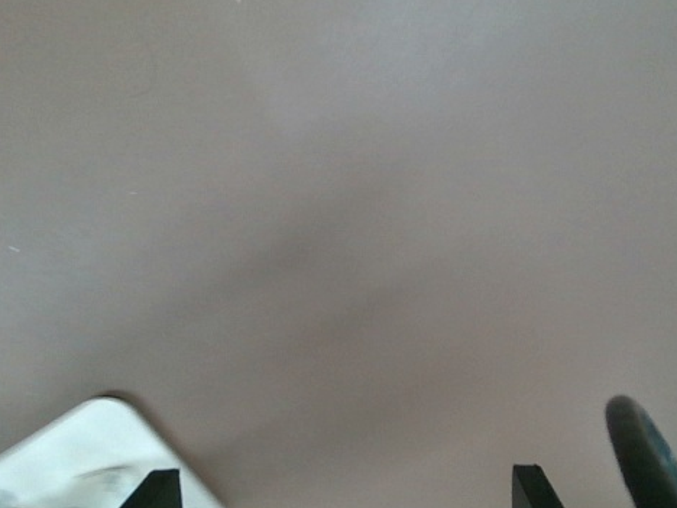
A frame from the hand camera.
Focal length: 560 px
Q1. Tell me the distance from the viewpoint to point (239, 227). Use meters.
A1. 0.557

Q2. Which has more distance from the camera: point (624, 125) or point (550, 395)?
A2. point (550, 395)

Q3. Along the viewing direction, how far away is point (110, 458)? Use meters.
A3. 0.626

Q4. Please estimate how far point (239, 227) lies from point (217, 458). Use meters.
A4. 0.267

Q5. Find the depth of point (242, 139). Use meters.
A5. 0.533

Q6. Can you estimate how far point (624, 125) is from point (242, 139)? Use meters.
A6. 0.359

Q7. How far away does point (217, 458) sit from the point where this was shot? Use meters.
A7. 0.631

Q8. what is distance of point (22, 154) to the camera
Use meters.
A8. 0.547

